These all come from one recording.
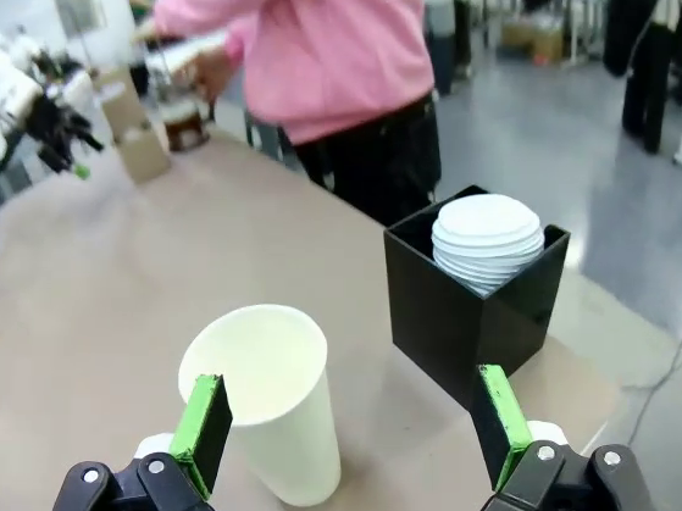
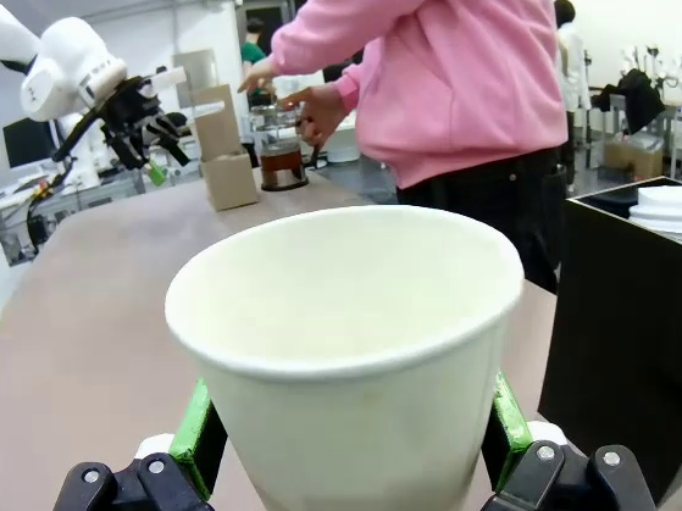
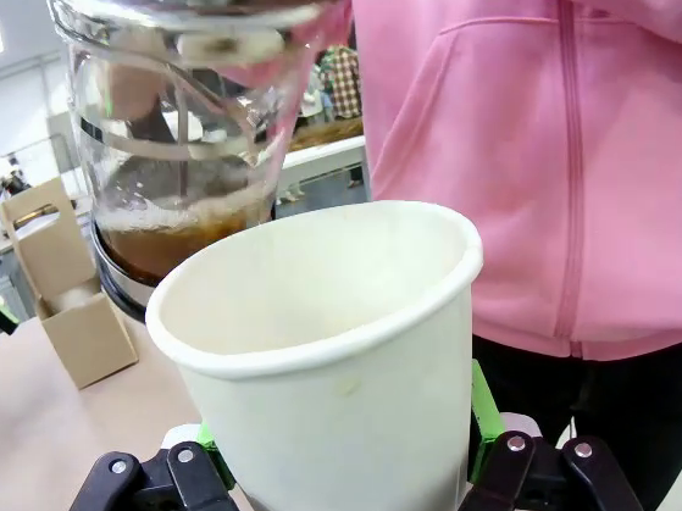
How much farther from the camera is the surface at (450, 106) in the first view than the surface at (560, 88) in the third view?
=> 2.98 m
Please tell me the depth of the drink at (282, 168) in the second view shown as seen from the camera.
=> 0.87 m
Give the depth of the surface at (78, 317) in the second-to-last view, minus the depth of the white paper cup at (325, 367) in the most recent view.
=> 0.38 m
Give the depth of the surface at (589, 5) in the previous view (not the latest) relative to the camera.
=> 5.49 m
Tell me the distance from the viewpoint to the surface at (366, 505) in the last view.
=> 0.09 m
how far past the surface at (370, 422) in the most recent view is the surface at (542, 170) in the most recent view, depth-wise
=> 0.16 m
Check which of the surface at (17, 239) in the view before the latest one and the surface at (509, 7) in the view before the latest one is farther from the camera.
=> The surface at (17, 239) in the view before the latest one
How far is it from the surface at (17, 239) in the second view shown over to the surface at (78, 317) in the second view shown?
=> 2.15 m
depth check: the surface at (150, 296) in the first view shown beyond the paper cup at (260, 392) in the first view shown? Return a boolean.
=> True
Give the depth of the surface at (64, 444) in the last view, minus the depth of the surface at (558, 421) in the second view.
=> 0.10 m
